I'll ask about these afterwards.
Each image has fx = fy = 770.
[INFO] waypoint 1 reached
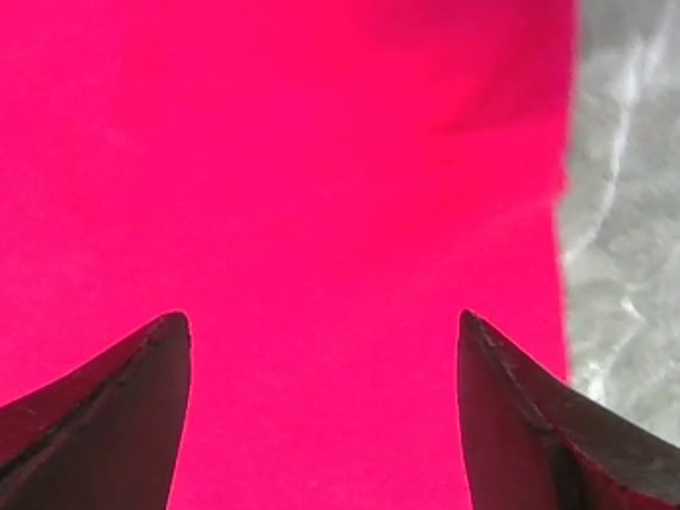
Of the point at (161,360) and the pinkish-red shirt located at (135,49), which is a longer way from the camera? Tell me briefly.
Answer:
the pinkish-red shirt located at (135,49)
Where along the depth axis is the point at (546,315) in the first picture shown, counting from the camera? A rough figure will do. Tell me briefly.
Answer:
Depth: 24 centimeters.
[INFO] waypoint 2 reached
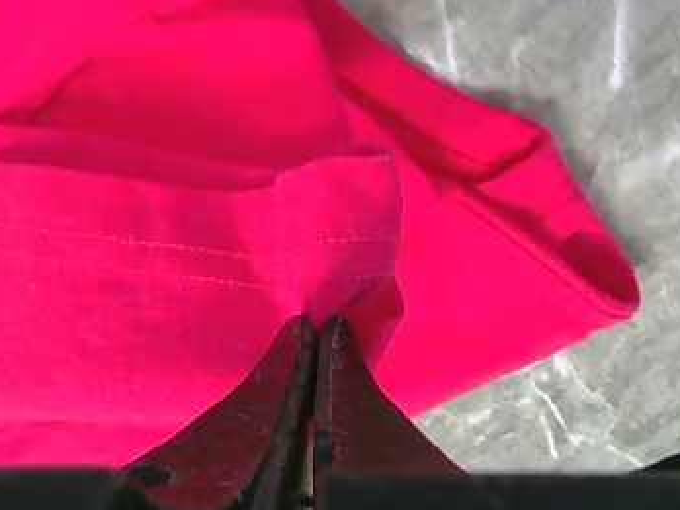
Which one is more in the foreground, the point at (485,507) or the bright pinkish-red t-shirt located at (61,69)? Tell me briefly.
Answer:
It looks like the point at (485,507) is nearer.
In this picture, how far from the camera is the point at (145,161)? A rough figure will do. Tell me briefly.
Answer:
22 centimeters.
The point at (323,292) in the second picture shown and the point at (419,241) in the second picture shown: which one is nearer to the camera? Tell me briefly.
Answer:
The point at (323,292) in the second picture shown, I think.
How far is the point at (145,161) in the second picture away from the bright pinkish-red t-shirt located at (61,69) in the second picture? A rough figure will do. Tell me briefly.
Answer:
About 3 centimeters.
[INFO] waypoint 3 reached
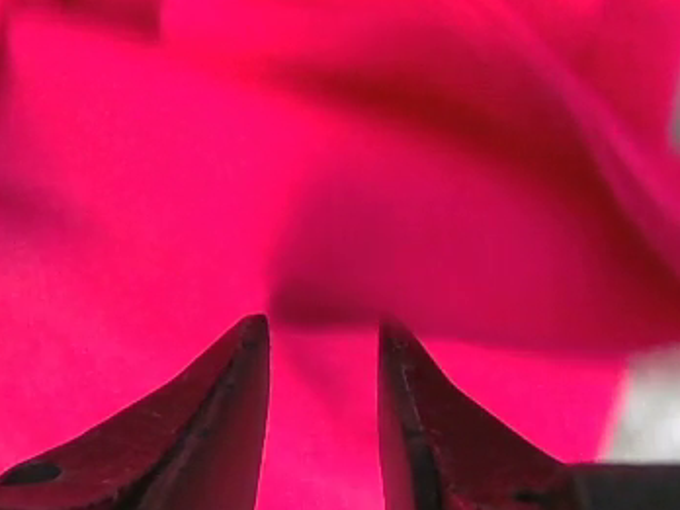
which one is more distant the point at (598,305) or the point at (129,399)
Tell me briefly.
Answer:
The point at (129,399) is further.
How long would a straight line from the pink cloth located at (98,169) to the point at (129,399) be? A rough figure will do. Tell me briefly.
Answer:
Straight line: 6 centimeters.
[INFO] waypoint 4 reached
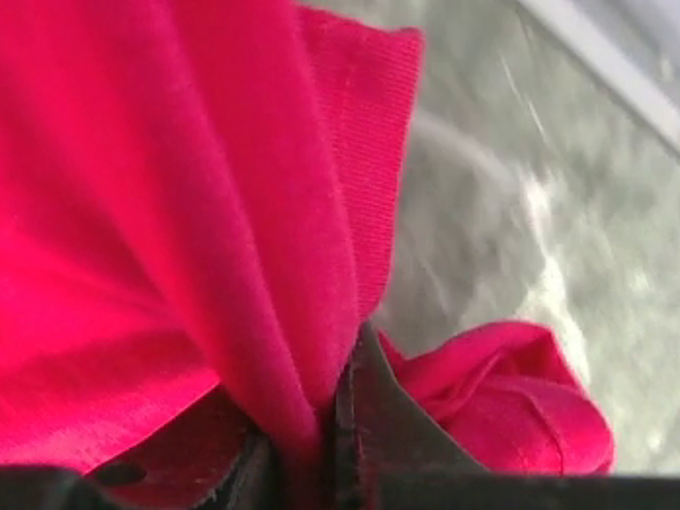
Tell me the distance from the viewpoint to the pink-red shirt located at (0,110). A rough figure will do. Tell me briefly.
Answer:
The pink-red shirt located at (0,110) sits about 12 centimeters away.
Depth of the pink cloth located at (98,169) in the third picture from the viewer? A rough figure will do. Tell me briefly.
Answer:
Its depth is about 14 centimeters.
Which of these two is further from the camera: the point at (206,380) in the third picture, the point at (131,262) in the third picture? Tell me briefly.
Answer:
My answer is the point at (131,262) in the third picture.
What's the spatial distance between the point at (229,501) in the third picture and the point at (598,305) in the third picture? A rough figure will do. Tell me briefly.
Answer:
Roughly 7 centimeters.
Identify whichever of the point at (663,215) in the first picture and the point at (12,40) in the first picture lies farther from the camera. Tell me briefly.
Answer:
The point at (663,215) in the first picture is further away.
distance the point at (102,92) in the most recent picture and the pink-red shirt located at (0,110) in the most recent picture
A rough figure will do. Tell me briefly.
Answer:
It comes to 2 centimeters.
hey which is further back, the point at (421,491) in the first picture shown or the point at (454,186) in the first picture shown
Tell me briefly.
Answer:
It would be the point at (421,491) in the first picture shown.
